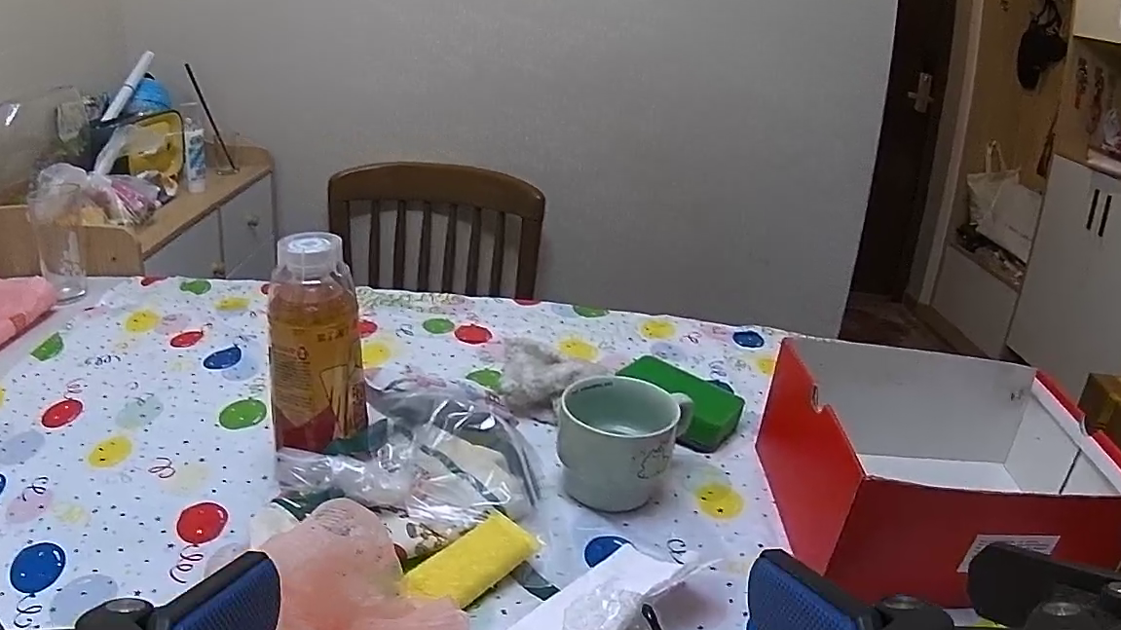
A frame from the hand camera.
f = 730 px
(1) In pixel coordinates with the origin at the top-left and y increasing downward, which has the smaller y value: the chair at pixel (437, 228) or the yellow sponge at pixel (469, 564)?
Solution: the chair
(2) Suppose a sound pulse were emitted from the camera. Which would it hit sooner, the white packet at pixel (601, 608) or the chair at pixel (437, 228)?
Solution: the white packet
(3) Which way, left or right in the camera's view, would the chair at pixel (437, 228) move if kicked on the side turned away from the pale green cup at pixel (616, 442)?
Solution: right
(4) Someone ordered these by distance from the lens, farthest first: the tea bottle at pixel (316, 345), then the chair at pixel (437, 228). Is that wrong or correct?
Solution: wrong
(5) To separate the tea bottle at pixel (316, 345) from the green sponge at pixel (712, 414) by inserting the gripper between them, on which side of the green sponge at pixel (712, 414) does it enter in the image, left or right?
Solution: left
